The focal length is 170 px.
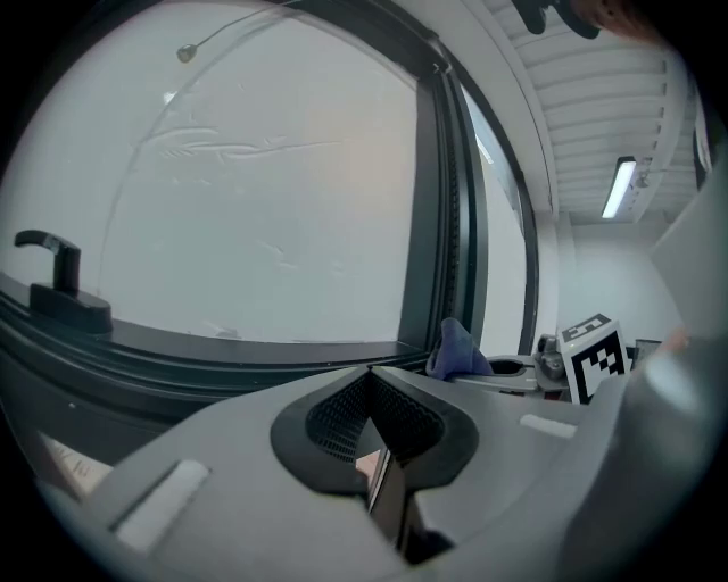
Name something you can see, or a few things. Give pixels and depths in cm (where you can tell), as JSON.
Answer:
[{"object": "rail", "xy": [226, 348], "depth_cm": 12.1}, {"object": "cloth", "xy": [457, 350], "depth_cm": 16.4}, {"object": "handle", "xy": [58, 282]}]

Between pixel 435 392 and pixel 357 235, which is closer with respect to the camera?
pixel 435 392

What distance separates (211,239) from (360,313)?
0.189 m

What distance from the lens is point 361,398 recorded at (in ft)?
0.309

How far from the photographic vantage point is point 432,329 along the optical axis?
0.224m

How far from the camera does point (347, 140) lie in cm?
20.3

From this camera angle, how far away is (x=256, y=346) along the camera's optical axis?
145mm

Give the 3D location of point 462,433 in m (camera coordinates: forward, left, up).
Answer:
(0.045, -0.034, -0.051)

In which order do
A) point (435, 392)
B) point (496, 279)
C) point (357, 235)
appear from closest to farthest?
point (435, 392)
point (357, 235)
point (496, 279)

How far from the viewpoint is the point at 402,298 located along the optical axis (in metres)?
0.269

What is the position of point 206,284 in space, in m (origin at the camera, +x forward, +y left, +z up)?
(0.126, 0.150, 0.004)

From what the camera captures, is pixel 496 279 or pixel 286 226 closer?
pixel 286 226

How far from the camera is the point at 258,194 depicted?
148 mm

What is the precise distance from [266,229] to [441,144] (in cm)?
33.0

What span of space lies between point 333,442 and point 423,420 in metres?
0.046

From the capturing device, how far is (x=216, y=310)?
0.132 meters

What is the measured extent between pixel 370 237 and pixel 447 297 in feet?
0.449

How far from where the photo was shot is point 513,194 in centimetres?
117.4
